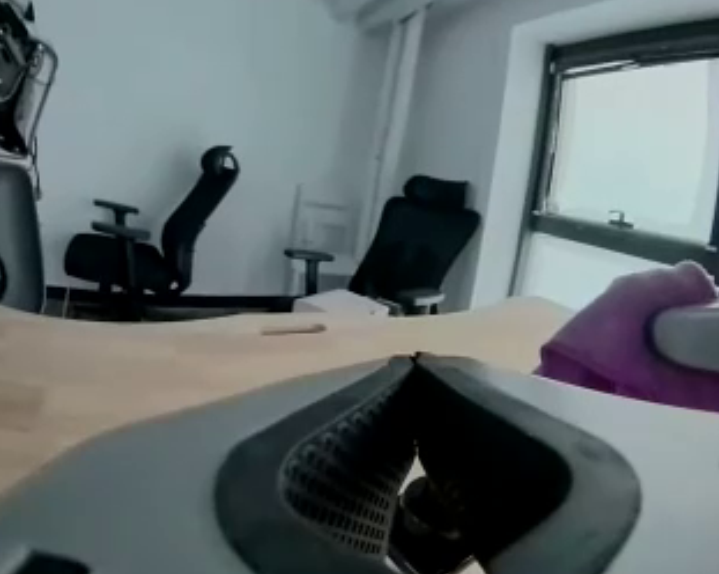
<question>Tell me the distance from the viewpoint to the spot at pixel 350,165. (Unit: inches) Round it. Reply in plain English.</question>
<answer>Along the camera's viewing axis, the spot at pixel 350,165 is 86 inches out.</answer>
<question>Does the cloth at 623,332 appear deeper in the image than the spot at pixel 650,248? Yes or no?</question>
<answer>No.</answer>
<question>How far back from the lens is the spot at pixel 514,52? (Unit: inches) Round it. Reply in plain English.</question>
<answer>Relative to the camera, the spot at pixel 514,52 sits at a depth of 48 inches.</answer>
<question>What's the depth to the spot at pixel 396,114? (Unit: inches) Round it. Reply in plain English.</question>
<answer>The distance from the camera to the spot at pixel 396,114 is 69 inches.</answer>
